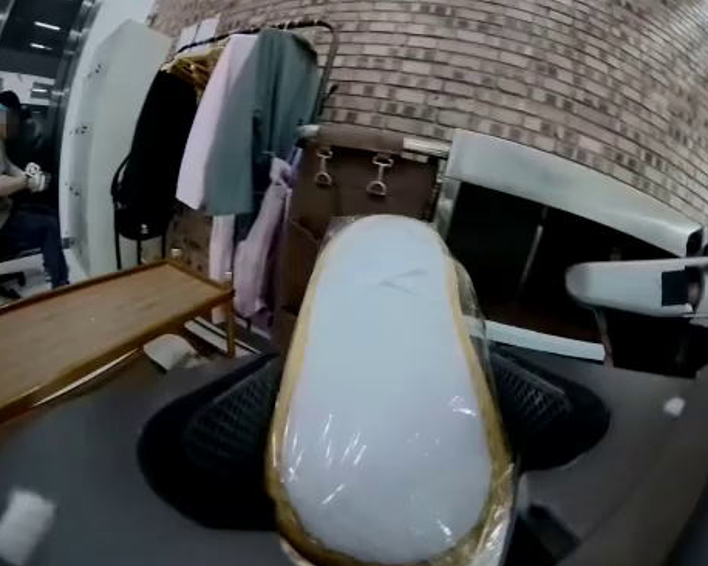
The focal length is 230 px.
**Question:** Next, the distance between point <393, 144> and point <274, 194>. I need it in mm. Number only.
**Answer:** 406

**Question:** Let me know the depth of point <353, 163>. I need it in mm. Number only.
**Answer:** 361

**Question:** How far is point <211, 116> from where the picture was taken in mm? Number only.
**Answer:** 470

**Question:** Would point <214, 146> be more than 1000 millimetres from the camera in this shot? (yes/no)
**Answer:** No

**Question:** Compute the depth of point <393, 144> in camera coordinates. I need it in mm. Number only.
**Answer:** 321

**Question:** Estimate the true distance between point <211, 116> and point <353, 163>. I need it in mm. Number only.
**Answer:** 450

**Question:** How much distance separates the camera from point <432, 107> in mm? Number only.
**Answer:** 675

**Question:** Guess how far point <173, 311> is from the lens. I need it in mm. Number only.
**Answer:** 437

